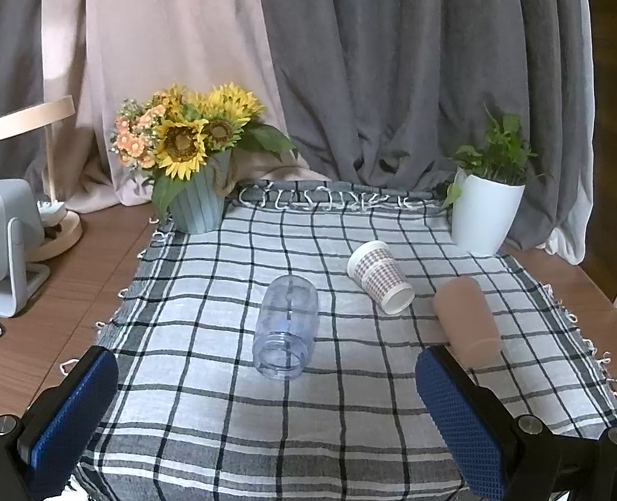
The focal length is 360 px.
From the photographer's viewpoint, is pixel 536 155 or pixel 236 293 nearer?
pixel 236 293

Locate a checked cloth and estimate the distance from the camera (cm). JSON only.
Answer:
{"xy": [248, 412], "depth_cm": 35.2}

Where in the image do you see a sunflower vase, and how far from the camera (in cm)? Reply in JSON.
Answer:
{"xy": [197, 200], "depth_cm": 62.9}

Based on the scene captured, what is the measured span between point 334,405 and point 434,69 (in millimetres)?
608

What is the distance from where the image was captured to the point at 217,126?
53.2 centimetres

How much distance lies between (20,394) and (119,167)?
57.2 cm

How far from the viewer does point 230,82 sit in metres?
0.64

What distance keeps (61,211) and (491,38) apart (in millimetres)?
948

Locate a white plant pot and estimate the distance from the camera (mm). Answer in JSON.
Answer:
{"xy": [486, 211], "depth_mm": 610}

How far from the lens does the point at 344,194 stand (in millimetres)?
786

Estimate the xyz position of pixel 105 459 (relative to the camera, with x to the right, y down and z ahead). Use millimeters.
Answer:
(-193, 210, 273)

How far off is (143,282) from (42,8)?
637 millimetres

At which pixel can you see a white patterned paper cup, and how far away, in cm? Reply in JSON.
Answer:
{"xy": [380, 276], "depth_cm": 49.7}

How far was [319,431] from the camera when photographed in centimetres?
33.8

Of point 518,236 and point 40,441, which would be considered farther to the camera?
point 518,236

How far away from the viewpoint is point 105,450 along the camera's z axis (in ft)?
0.92

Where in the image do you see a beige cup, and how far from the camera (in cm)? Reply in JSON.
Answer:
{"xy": [469, 320], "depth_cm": 42.0}

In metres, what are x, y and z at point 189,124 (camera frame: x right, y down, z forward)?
(-0.173, -0.188, 0.492)

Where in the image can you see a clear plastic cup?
[286, 326]

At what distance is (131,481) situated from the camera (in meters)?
0.27

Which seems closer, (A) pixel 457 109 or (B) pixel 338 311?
(B) pixel 338 311

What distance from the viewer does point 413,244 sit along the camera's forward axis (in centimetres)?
67.9

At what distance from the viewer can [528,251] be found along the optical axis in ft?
2.27
